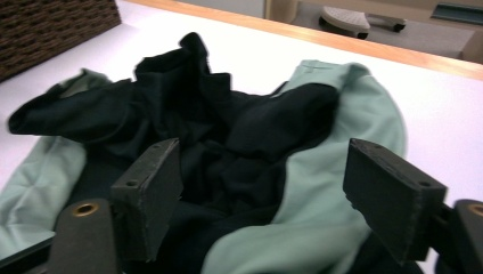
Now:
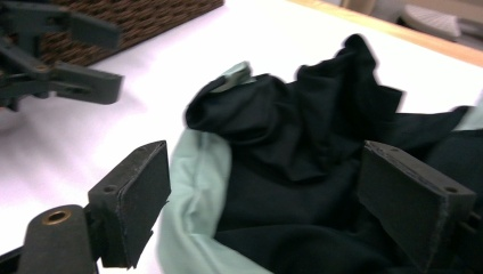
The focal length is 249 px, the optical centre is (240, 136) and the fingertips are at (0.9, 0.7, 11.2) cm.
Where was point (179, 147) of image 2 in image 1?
[28, 155]
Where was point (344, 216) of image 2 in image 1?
[199, 190]
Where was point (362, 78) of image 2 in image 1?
[201, 69]
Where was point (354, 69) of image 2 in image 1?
[196, 62]
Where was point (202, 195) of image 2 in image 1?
[35, 192]
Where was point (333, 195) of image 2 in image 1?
[183, 173]
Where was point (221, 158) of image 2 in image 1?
[71, 158]
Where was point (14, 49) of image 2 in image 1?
out of view
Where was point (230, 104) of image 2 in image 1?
[64, 107]
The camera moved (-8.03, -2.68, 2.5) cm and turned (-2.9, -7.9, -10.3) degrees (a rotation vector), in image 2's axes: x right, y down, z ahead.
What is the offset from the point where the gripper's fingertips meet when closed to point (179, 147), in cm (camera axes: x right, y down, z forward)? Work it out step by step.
In image 1: (28, 155)
Lens distortion: small
Corrected for the turn = (28, 155) rotated by (2.9, 7.9, 10.3) degrees = (82, 110)
Parallax in x = 82 - 179 = -97 px
Pixels from centre = 82 - 240 = -158 px
Depth = (focal length * move right - pixels from centre * move ahead) / parallax = (249 * (-8.03) - (-158) * 2.5) / (-97) = (-1999.47 - (-395)) / (-97) = -1604.47 / (-97) = 16.5 cm
Right of the camera = (x - centre x) * depth / focal length = (179 - 240) * 16.5 / 249 = -4.0 cm
Down from the camera = (y - centre y) * depth / focal length = (147 - 136) * 16.5 / 249 = 0.7 cm
From the fingertips = (right, down, depth) - fingertips = (-4.0, 0.7, 16.5) - (0.9, 0.7, 11.2) = (-4.9, 0.0, 5.3) cm
Would closing now pinch that exact spot? no
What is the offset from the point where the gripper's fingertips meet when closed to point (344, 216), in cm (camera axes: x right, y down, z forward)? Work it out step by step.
In image 1: (199, 190)
Lens distortion: small
Corrected for the turn = (199, 190) rotated by (2.9, 7.9, 10.3) degrees = (226, 171)
Parallax in x = 226 - 344 = -118 px
Pixels from centre = 226 - 240 = -14 px
Depth = (focal length * move right - pixels from centre * move ahead) / parallax = (249 * (-8.03) - (-14) * 2.5) / (-118) = (-1999.47 - (-35)) / (-118) = -1964.47 / (-118) = 16.6 cm
Right of the camera = (x - centre x) * depth / focal length = (344 - 240) * 16.6 / 249 = 6.9 cm
Down from the camera = (y - centre y) * depth / focal length = (216 - 136) * 16.6 / 249 = 5.3 cm
From the fingertips = (right, down, depth) - fingertips = (6.9, 5.3, 16.6) - (0.9, 0.7, 11.2) = (6.0, 4.6, 5.4) cm
Would closing now pinch that exact spot? no
